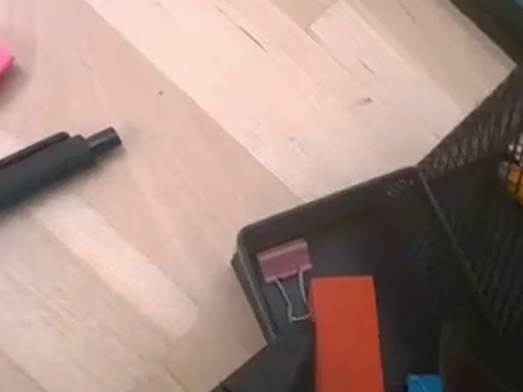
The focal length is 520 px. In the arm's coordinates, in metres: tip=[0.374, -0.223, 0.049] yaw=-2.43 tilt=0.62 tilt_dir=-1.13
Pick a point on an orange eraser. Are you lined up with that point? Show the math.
Orange eraser: at (349, 357)
Going straight down, the gripper lands at: (331, 360)
Error right in the picture ≈ 0.006 m
Error up in the picture ≈ 0.000 m
Picture right, in the arm's axes = (cos(yaw), sin(yaw)) = (cos(-2.43), sin(-2.43)) = (-0.757, -0.653)
Picture up, in the arm's axes = (-sin(yaw), cos(yaw)) = (0.653, -0.757)
Move = error right × picture right + error up × picture up = 0.006 × (-0.757, -0.653) + 0.000 × (0.653, -0.757) = (-0.005, -0.004) m
Goal = tip + move = (0.374, -0.223) + (-0.005, -0.004) = (0.369, -0.227) m
Length of the move = √((-0.005)² + (-0.004)²) = 0.006 m
Lined up (within 0.02 m)? 0.006 < 0.02, so yes
